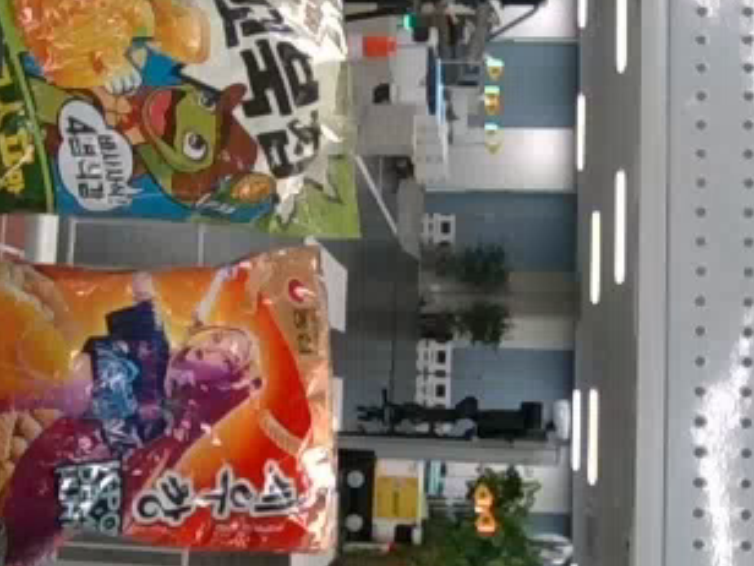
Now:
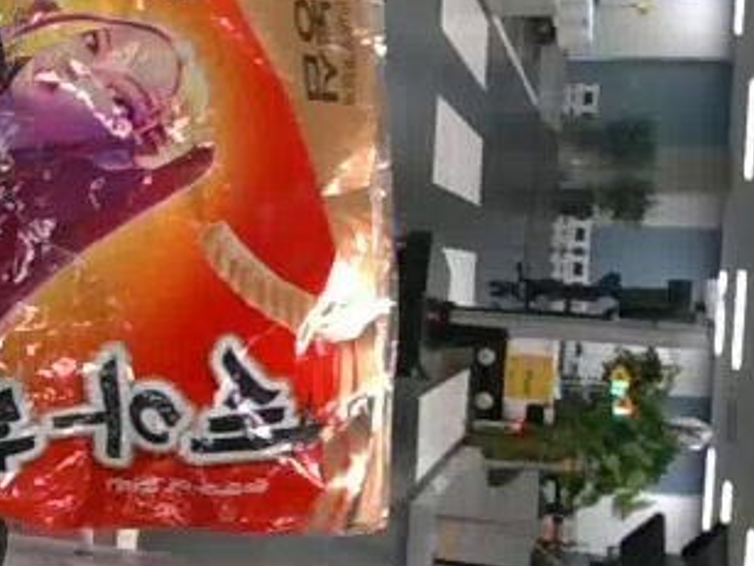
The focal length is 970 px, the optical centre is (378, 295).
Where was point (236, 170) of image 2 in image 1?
[271, 387]
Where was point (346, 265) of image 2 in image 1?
[316, 426]
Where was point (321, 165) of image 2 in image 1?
[305, 382]
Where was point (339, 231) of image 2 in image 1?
[313, 411]
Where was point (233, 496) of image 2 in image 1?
[268, 532]
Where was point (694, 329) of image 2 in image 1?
[547, 448]
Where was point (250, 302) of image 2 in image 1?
[278, 445]
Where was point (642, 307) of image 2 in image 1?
[499, 428]
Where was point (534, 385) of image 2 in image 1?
[402, 506]
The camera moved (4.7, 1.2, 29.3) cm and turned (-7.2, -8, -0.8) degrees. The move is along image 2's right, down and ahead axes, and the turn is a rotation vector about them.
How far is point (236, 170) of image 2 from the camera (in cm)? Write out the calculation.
Match in image 1: (271, 387)
Lens distortion: small
Without the rotation = (271, 387) rotated by (7.2, 8, 0.8) degrees = (407, 264)
Parallax in x = 407 - 236 = 171 px
Pixels from centre = 407 - 378 = 29 px
Depth = (focal length * move right - pixels from centre * move ahead) / parallax = (970 * 4.7 - 29 * 29.3) / 171 = (4559 - 849.7) / 171 = 3709.3 / 171 = 21.7 cm
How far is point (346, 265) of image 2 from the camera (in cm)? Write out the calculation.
Match in image 1: (316, 426)
Lens distortion: small
Without the rotation = (316, 426) rotated by (7.2, 8, 0.8) degrees = (451, 303)
Parallax in x = 451 - 346 = 105 px
Pixels from centre = 451 - 378 = 73 px
Depth = (focal length * move right - pixels from centre * move ahead) / parallax = (970 * 4.7 - 73 * 29.3) / 105 = (4559 - 2138.9) / 105 = 2420.1 / 105 = 23.0 cm
